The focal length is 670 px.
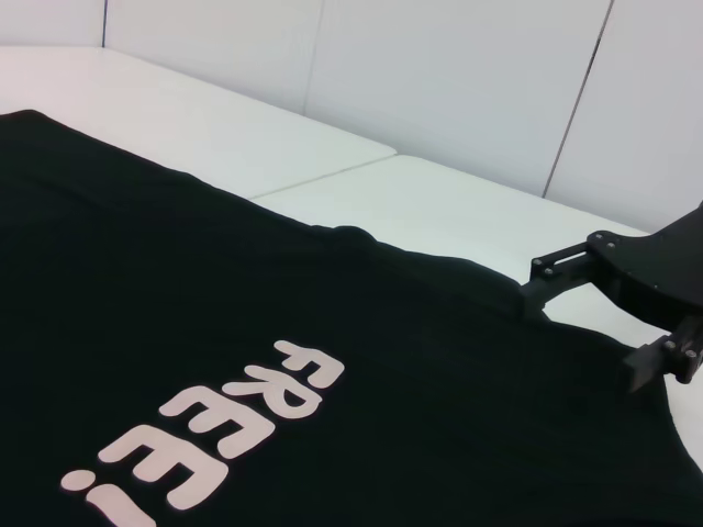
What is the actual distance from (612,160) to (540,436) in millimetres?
530

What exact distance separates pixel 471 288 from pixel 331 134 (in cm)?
44.5

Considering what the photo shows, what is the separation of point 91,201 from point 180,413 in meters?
0.267

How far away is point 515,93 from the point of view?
2.685 feet

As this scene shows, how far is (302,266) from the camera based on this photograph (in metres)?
0.486

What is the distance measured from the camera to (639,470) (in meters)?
0.348

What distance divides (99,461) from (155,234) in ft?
0.777

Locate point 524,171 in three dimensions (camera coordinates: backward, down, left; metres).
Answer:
(-0.842, -0.120, -0.226)

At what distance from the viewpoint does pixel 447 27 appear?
828mm

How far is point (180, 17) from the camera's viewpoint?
0.981 meters

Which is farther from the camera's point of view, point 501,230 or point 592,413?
point 501,230

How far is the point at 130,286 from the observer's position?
42.2 centimetres

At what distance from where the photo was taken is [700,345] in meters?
0.361

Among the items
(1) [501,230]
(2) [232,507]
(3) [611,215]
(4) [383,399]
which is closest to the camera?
(2) [232,507]

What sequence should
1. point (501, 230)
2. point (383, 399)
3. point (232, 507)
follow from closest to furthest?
1. point (232, 507)
2. point (383, 399)
3. point (501, 230)

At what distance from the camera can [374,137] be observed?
3.003 ft

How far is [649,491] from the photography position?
13.16 inches

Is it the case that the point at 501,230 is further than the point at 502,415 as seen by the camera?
Yes

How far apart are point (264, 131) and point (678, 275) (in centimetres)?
56.2

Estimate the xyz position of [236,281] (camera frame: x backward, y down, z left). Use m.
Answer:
(-0.450, 0.010, 0.072)

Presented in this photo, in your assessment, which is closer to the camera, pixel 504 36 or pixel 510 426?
pixel 510 426

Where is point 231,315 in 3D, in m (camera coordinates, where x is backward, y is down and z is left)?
(-0.409, 0.030, 0.069)

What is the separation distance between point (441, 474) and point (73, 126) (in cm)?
54.4
